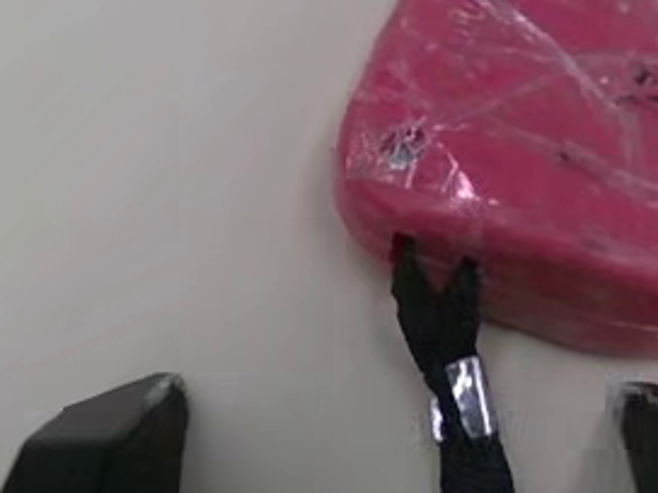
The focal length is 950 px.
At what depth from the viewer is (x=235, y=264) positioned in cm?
11.1

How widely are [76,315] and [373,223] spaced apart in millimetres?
35

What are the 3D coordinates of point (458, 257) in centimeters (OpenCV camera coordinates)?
(1.4, 0.1, 10.2)

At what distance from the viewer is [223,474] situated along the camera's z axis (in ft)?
0.317

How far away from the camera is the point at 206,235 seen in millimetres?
114

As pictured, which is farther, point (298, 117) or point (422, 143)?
point (298, 117)

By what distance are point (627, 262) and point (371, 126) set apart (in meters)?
0.031

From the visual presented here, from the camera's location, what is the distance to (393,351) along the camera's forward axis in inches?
4.15

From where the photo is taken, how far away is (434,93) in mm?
108

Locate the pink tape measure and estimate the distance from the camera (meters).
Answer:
(608, 117), 0.107 meters

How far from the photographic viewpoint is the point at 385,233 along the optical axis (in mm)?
104

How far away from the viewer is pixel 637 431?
0.330ft

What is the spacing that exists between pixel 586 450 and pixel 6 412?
0.205 ft

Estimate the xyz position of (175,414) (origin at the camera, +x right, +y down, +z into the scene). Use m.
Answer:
(-0.016, 0.018, 0.097)

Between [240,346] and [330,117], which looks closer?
[240,346]

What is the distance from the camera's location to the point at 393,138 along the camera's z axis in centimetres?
10.4

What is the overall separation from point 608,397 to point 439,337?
0.067ft

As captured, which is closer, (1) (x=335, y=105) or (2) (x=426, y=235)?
(2) (x=426, y=235)
